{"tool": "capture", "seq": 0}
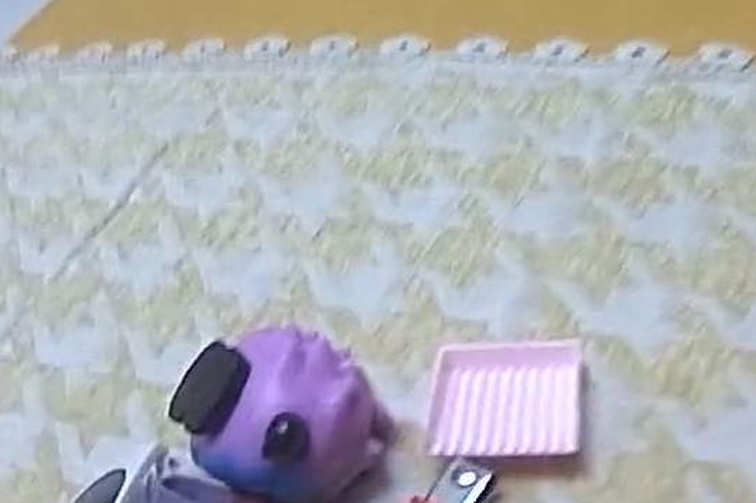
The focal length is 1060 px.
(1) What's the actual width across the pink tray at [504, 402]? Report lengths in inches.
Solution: 1.8 inches
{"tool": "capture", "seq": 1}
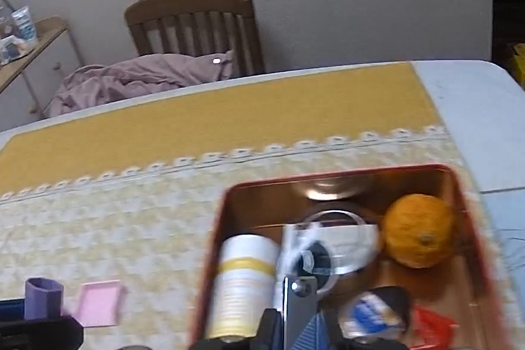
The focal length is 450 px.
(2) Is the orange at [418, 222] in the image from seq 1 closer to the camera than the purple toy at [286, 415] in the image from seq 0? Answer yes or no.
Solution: no
